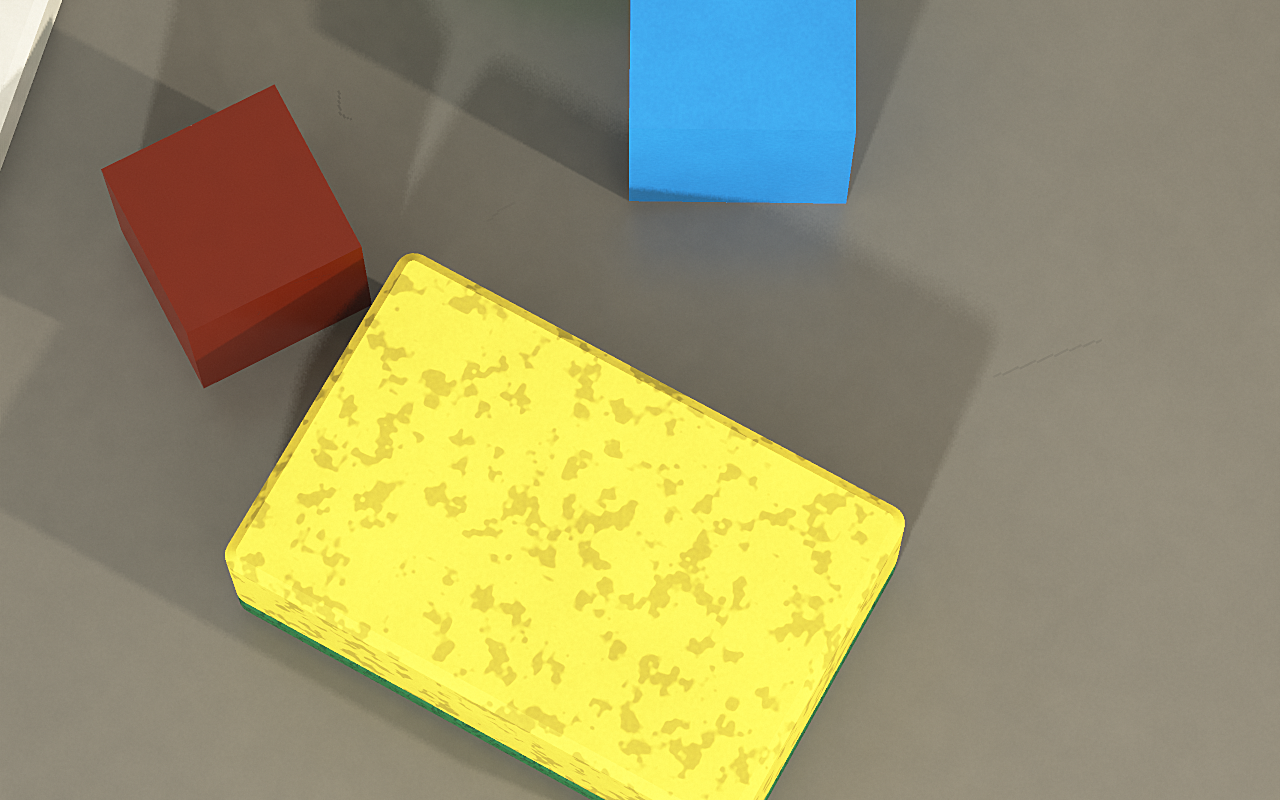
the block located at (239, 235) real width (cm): 3.5
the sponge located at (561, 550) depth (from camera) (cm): 79.5
